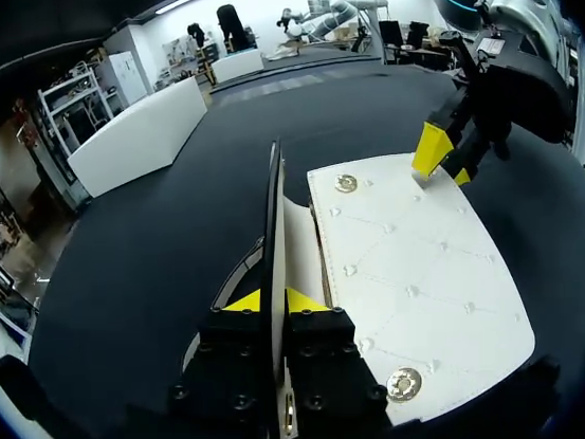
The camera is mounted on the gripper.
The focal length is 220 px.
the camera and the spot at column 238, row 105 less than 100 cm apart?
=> Yes.
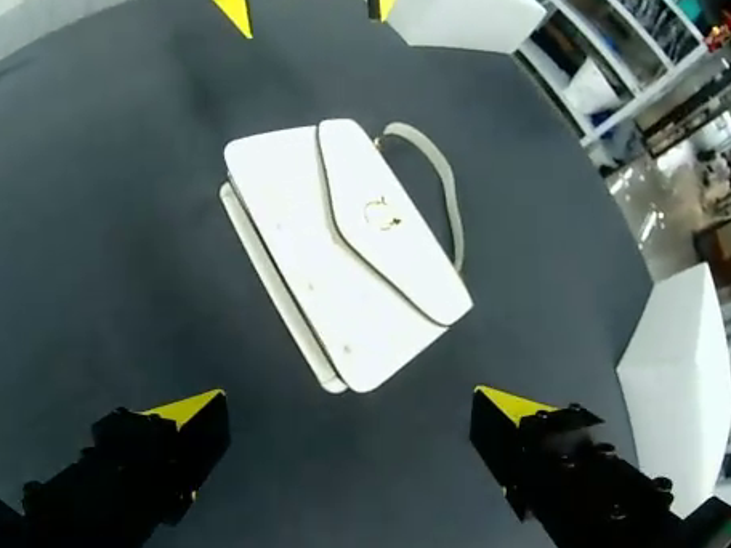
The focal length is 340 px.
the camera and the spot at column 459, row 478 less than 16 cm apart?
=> No.
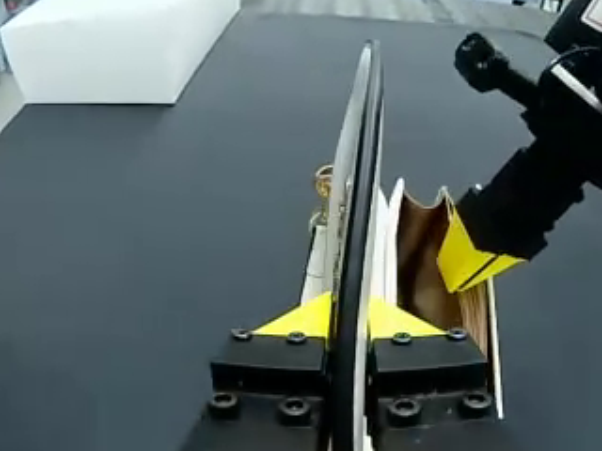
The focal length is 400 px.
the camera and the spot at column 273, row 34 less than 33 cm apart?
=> No.
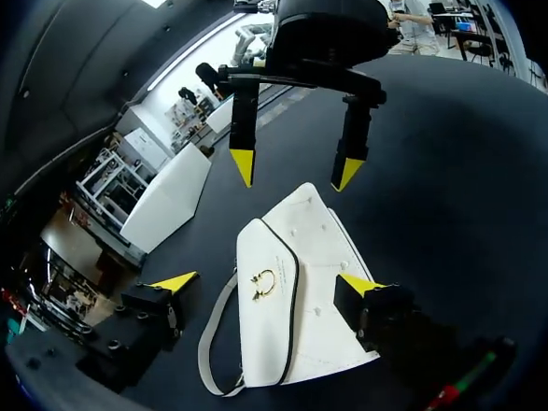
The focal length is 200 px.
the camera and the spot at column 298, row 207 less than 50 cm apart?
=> Yes.
